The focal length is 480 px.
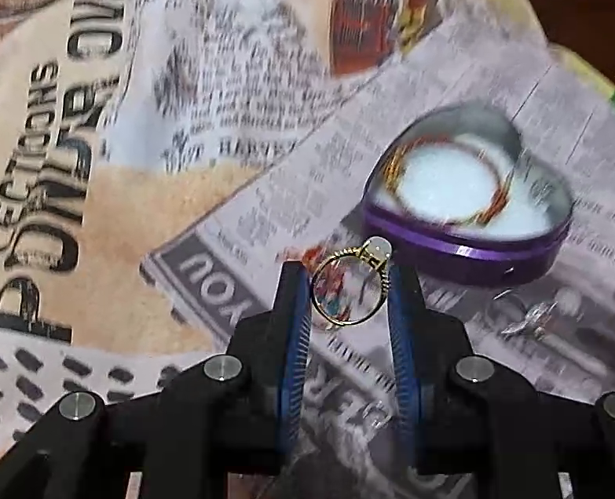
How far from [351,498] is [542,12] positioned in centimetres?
175.4

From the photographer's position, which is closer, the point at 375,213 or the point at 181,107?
the point at 375,213

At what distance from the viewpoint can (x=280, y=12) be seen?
318 millimetres

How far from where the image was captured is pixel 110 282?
0.211m

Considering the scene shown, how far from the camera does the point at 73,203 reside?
225mm

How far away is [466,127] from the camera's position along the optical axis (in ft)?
0.820

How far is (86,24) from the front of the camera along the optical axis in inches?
11.51

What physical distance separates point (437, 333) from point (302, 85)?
24.5 cm

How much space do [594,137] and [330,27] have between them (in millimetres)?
202

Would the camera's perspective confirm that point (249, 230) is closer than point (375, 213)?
No

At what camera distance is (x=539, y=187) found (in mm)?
221

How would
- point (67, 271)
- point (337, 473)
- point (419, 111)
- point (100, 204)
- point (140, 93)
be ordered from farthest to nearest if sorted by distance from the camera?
1. point (419, 111)
2. point (140, 93)
3. point (100, 204)
4. point (67, 271)
5. point (337, 473)

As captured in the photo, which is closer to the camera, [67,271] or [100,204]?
[67,271]

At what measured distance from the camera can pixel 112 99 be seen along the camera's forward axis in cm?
26.8

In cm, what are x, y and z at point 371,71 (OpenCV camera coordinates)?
(4.4, -12.1, 31.2)

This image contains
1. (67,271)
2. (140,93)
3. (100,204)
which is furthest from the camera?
(140,93)

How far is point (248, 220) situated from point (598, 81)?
11.58 inches

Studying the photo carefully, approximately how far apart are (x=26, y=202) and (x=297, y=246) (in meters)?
0.144

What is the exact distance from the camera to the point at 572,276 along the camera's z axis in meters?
0.212

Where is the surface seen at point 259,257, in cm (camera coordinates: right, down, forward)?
(-2.4, 0.4, 23.8)

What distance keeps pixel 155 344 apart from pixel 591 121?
29.9cm

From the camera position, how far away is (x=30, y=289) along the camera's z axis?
0.182 m

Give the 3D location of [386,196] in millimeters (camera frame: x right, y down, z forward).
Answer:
(38, -25, 227)
